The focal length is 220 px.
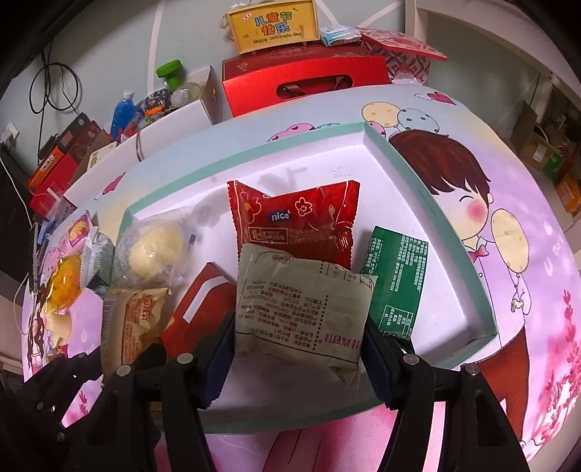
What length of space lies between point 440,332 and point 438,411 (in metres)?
0.06

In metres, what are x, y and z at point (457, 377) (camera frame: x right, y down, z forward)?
(0.065, 0.048, 0.061)

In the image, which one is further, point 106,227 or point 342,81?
point 342,81

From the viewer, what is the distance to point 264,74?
30.2 centimetres

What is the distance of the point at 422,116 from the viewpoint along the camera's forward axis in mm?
220

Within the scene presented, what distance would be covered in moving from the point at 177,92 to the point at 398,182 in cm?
44.4

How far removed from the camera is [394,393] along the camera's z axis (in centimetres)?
6.2

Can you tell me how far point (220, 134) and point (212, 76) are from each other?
1.181 feet

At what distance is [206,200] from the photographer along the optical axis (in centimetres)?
22.0

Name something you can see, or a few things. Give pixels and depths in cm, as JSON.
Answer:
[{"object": "green packet", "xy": [396, 276], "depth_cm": 12.9}, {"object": "wider grey-green packet", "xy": [303, 305], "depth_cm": 10.2}]

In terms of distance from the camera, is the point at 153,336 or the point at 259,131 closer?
the point at 153,336

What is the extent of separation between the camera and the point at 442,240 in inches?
5.77

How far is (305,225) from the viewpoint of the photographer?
12.7cm

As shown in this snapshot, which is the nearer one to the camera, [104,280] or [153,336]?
[153,336]

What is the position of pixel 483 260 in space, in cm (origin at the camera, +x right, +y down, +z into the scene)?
(15.9, 0.4, 13.8)

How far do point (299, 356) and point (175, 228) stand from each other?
14.6cm

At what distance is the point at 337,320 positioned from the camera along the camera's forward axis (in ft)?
0.32

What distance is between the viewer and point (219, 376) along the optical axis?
0.08m
